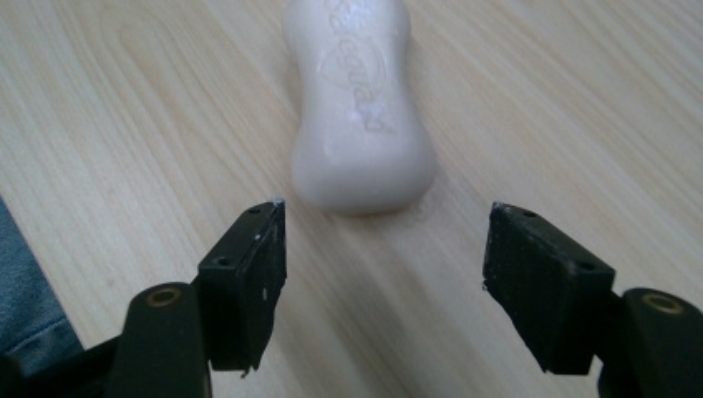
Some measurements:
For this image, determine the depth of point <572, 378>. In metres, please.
Somewhere near 0.114 metres.
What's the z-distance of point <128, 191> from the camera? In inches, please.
The camera is 5.5 inches from point <128, 191>.
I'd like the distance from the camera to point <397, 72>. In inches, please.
5.0 inches, roughly.
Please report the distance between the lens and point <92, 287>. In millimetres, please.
I'd estimate 129 millimetres.
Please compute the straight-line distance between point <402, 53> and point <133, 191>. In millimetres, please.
It's about 115 millimetres.
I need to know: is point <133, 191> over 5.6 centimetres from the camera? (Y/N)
Y
